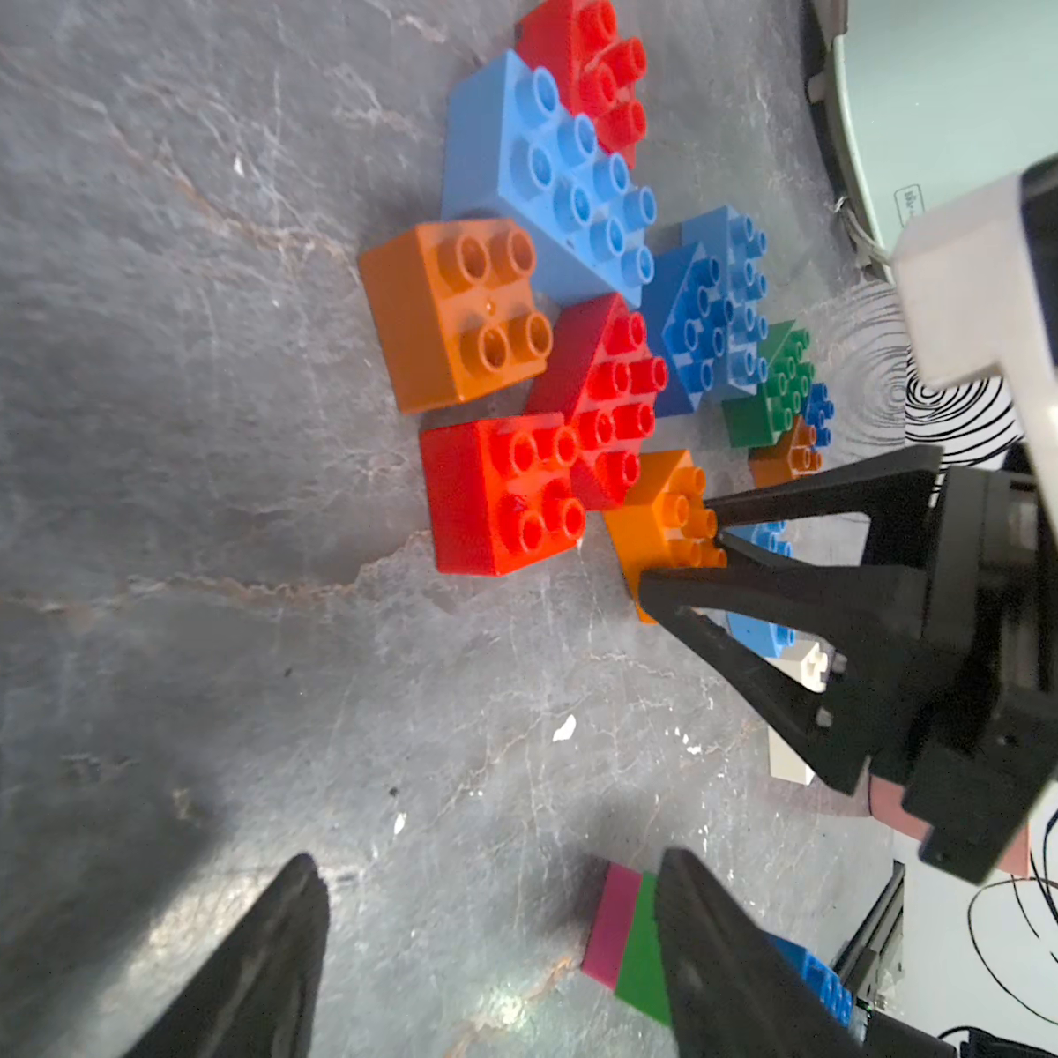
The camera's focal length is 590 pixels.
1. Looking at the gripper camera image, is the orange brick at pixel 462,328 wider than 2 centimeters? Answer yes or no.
yes
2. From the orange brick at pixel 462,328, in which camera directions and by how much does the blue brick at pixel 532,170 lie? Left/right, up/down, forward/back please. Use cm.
right: 1.5 centimeters, then up: 4.0 centimeters, then forward: 1.7 centimeters
